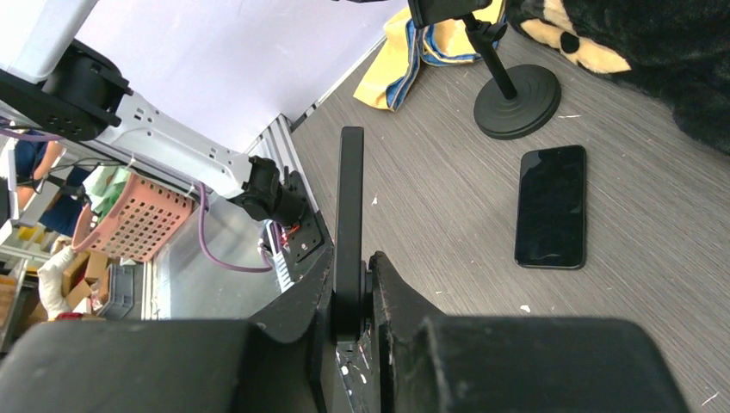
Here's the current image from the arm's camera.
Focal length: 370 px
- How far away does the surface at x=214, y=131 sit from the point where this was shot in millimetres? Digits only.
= 880
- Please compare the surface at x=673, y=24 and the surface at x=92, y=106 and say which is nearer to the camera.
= surface at x=673, y=24
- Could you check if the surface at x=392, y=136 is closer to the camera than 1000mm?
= Yes
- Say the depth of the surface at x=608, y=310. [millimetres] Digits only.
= 358
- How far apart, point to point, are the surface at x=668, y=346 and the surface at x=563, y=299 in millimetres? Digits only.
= 89
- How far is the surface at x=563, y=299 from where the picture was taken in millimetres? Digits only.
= 384
